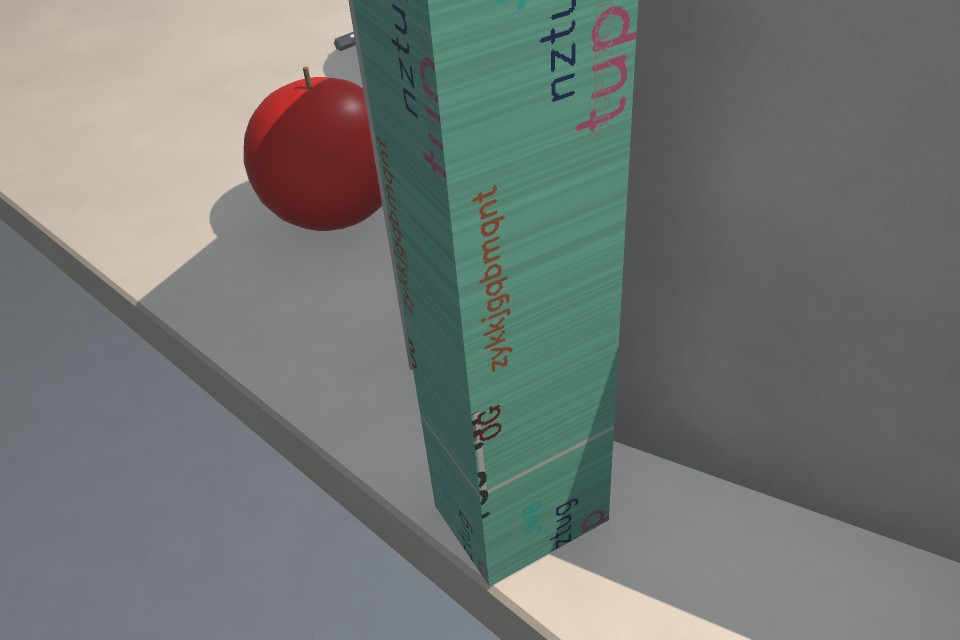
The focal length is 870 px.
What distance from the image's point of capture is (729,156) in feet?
0.748

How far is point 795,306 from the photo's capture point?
0.247m

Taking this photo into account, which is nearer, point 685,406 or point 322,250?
point 685,406

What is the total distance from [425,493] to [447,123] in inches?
6.81

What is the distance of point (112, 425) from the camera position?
1.501 m

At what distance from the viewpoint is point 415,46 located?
16.6 centimetres

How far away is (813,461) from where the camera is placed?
0.920 feet

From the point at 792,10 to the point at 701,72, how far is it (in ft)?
0.087

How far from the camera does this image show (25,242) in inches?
76.42

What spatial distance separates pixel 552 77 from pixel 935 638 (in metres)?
0.205

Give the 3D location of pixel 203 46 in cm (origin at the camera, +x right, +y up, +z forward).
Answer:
(-19.7, 19.5, 61.9)

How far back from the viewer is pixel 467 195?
184mm

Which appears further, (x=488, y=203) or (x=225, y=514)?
(x=225, y=514)

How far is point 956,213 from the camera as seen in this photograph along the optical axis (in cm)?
20.8

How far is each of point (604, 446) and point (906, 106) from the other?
12.7 cm

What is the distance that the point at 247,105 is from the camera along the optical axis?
1.792ft

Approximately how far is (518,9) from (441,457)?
0.148 meters

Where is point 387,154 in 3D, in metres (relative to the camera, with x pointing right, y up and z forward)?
(-0.022, 0.039, 0.205)

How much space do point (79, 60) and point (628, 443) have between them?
1.654 ft

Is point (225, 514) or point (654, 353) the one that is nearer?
point (654, 353)

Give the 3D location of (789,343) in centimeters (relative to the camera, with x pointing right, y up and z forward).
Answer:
(9.1, -0.7, 25.6)

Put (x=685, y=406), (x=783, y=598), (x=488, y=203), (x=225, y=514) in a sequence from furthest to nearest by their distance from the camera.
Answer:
(x=225, y=514)
(x=685, y=406)
(x=783, y=598)
(x=488, y=203)

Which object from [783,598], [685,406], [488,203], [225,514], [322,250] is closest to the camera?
[488,203]
